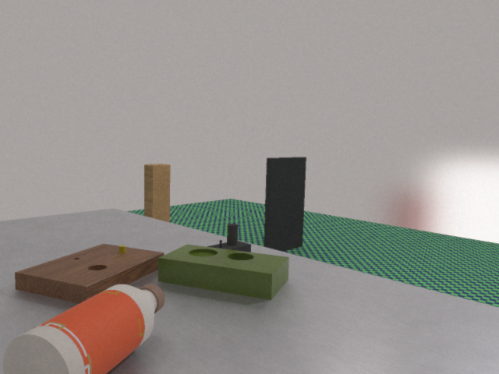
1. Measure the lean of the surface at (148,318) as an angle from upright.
About 10 deg
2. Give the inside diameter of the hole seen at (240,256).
About 1.5 in
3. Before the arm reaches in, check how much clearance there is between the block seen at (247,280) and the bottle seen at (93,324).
About 4.8 in
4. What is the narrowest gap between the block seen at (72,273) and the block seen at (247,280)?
About 1.0 in
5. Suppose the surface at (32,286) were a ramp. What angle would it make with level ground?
About 90 deg
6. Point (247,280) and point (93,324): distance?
About 9.8 in
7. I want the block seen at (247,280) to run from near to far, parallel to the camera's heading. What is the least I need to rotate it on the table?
About 71 deg
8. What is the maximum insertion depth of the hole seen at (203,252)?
About 0.2 in
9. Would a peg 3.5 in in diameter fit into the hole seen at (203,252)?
No
